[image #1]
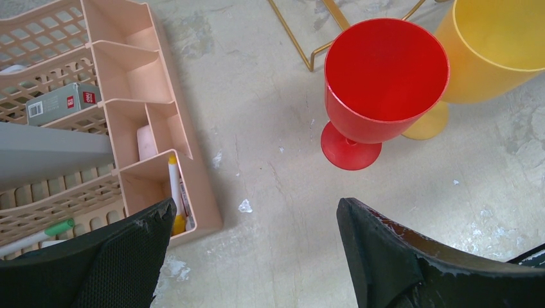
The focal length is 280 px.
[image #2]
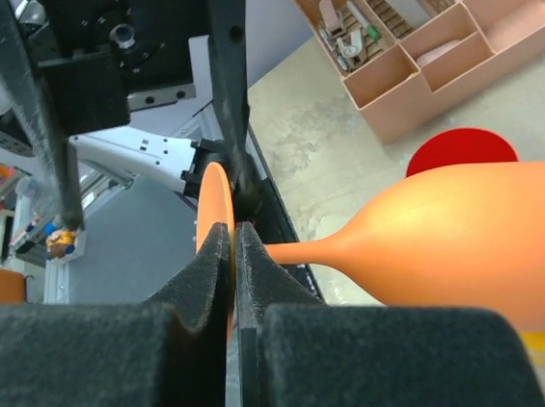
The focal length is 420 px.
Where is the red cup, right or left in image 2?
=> right
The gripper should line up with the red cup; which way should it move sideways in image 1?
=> right
